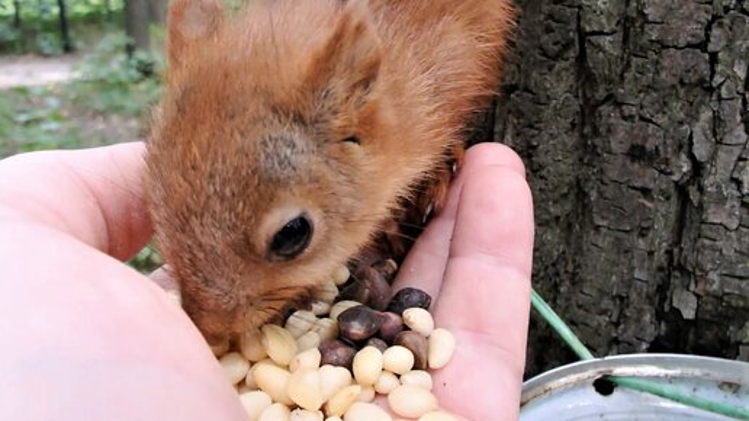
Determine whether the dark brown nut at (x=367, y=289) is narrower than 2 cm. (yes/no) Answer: yes
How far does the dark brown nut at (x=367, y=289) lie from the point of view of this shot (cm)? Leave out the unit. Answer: 34.5
